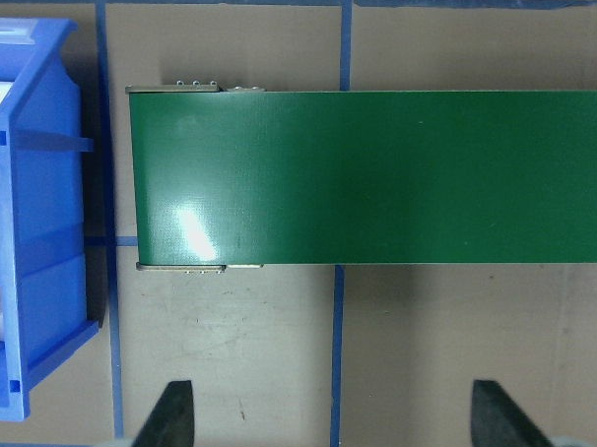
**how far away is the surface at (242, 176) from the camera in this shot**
401 mm.

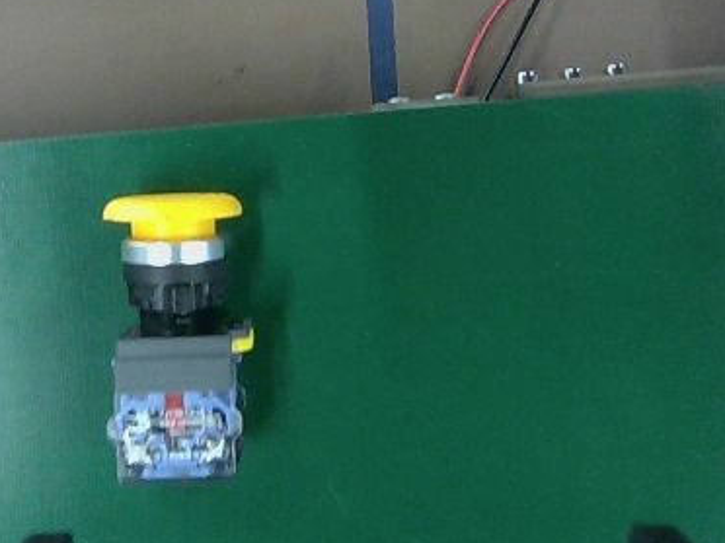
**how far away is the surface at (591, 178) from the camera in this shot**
286 mm.

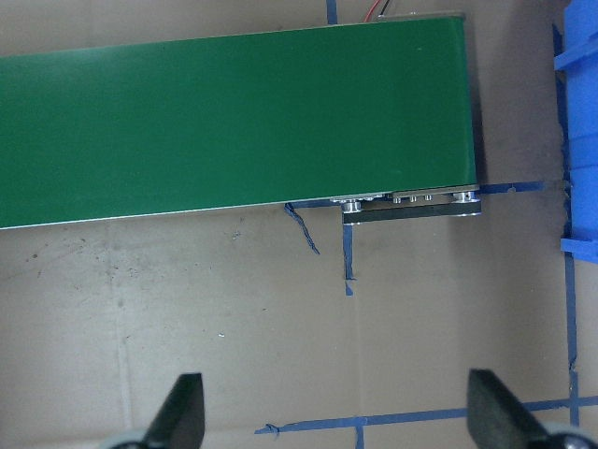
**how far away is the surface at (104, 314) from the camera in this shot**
462 mm.

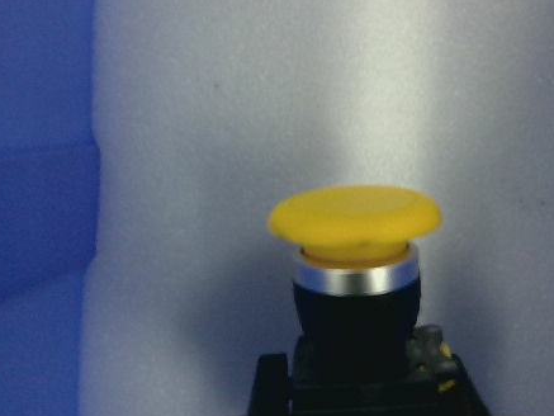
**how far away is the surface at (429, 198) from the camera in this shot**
161 mm.

